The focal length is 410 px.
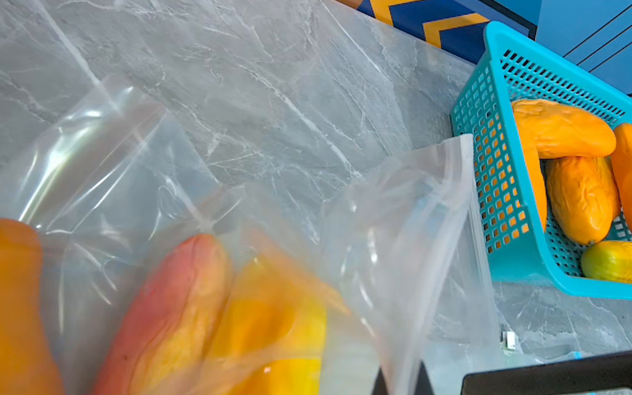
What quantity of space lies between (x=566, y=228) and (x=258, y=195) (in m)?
0.357

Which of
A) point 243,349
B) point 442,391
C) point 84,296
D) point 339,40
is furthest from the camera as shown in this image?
point 339,40

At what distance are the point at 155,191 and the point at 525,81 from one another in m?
0.397

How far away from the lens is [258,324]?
21.1 centimetres

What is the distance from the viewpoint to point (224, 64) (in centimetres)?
35.5

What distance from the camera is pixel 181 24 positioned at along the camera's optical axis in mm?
351

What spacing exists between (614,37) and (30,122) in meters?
0.666

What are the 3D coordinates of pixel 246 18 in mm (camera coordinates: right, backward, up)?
(-61, -383, 155)

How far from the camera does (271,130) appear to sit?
13.84 inches

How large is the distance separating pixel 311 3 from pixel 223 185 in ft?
0.722

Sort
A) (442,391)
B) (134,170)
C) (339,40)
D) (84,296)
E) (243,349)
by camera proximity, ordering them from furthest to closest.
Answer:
1. (339,40)
2. (442,391)
3. (134,170)
4. (84,296)
5. (243,349)

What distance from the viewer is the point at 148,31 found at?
33.7cm

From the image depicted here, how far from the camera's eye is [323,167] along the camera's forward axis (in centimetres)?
36.0

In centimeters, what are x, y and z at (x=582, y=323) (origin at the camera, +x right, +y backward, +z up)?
(30.4, -43.1, -13.7)

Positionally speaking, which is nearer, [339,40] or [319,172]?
[319,172]

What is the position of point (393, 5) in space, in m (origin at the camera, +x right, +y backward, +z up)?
(0.095, -0.477, 0.223)

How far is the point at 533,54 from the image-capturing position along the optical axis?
0.406 metres

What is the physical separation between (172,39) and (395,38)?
24.6 cm

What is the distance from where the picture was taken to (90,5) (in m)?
0.326

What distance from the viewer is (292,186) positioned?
0.342m

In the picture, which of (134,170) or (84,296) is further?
(134,170)

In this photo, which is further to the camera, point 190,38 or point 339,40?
point 339,40

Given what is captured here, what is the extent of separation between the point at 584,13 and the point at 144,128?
0.532 meters
